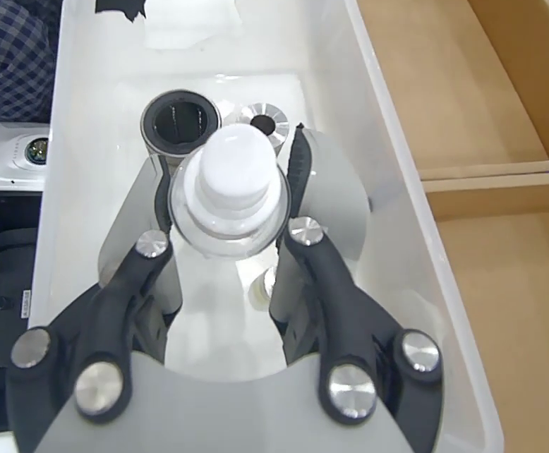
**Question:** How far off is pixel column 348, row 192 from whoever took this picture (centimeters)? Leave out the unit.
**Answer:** 10.7

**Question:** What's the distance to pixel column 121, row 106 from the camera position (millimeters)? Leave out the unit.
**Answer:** 266

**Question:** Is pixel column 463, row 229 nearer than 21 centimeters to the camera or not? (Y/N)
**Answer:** N

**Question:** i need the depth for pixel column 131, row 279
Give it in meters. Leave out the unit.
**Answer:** 0.080

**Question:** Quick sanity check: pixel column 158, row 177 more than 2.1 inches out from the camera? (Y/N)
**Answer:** Y

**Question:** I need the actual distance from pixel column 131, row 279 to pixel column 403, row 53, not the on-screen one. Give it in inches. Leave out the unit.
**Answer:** 13.9

